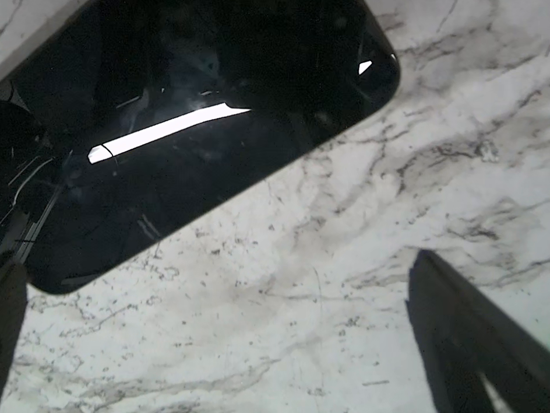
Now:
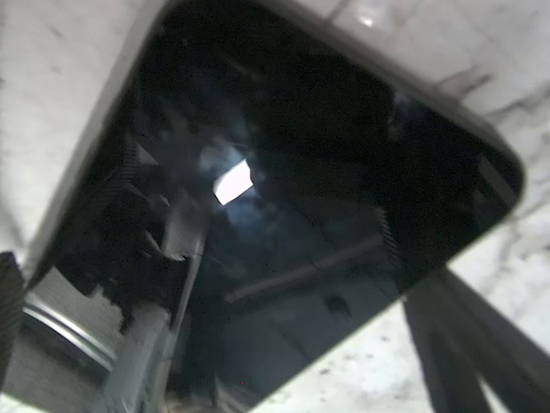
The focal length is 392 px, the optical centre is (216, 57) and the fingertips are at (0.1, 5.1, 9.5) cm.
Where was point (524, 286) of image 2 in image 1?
[375, 201]
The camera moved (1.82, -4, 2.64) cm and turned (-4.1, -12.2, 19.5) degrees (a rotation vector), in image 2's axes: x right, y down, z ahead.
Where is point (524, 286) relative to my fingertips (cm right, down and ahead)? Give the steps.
Same point in image 1: (375, 201)
Lens distortion: small
Without the rotation = (375, 201) rotated by (4.1, 12.2, -19.5) degrees = (518, 105)
Parallax in y = 105 - 286 = -181 px
Pixels from centre = 105 - 57 = 48 px
Depth = (focal length * move down - pixels from centre * move ahead) / parallax = (392 * (-4) - 48 * 2.64) / (-181) = (-1568 - 126.72) / (-181) = -1694.72 / (-181) = 9.4 cm
Right of the camera: about 7.4 cm
Down from the camera: about 5.1 cm
From the fingertips = (right, down, depth) - fingertips = (7.4, 5.1, 9.4) - (0.1, 5.1, 9.5) = (7.3, 0.0, -0.1) cm
Is that point where the fingertips would close? no
